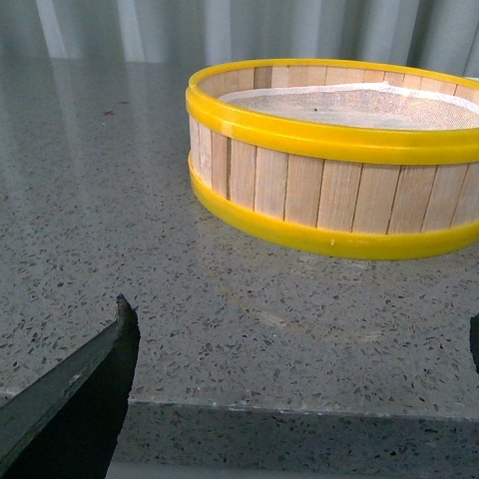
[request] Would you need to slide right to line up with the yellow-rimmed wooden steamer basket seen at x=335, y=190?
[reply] yes
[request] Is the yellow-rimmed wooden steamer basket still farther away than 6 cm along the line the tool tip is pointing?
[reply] yes
